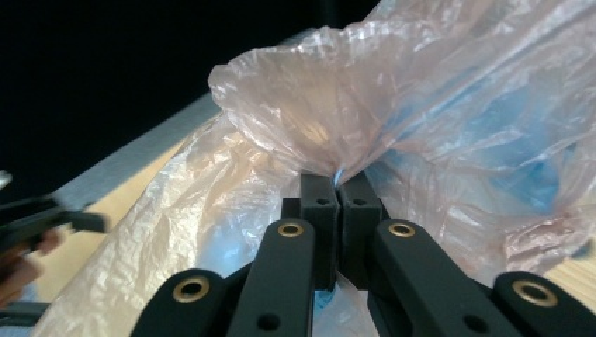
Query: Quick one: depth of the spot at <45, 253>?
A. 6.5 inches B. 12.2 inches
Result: B
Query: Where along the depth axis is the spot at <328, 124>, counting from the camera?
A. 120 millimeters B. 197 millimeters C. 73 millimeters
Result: A
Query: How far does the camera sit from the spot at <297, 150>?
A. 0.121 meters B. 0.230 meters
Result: A
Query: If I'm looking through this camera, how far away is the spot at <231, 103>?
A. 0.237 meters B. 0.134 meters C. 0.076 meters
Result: B
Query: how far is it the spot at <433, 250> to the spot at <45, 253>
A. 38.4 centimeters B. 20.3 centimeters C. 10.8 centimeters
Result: A
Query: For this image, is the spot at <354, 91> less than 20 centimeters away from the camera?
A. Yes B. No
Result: A
